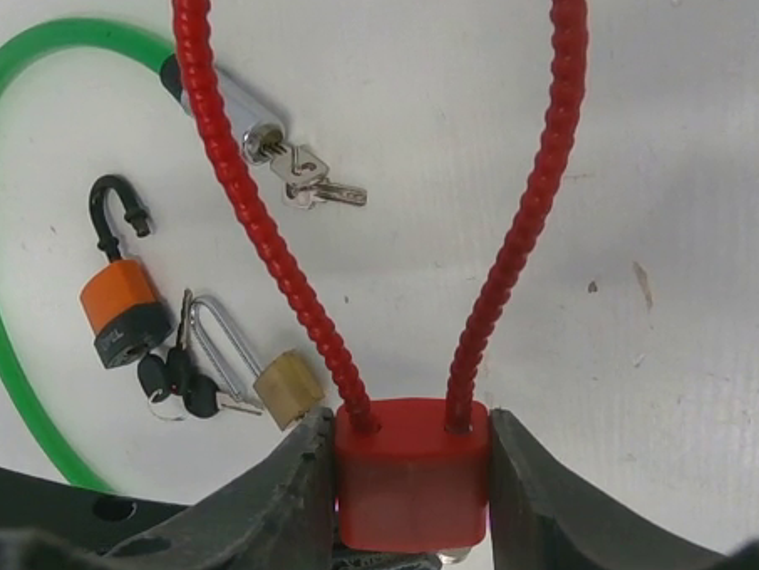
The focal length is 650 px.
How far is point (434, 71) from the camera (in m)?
0.225
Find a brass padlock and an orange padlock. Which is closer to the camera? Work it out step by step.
Brass padlock: at (285, 386), depth ≈ 28.5 cm
Orange padlock: at (121, 310), depth ≈ 31.7 cm
Depths: 28.5 < 31.7
Closer to the camera: brass padlock
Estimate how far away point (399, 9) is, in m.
0.225
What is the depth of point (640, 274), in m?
0.208
